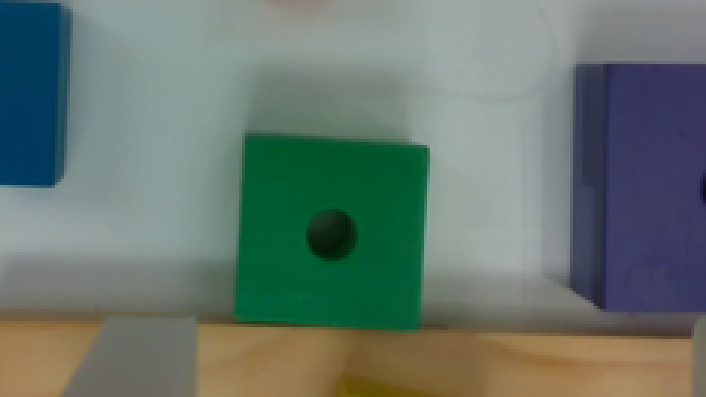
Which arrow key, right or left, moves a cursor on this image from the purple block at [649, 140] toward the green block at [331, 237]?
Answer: Left.
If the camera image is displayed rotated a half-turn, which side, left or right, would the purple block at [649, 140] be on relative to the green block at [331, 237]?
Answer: Left.
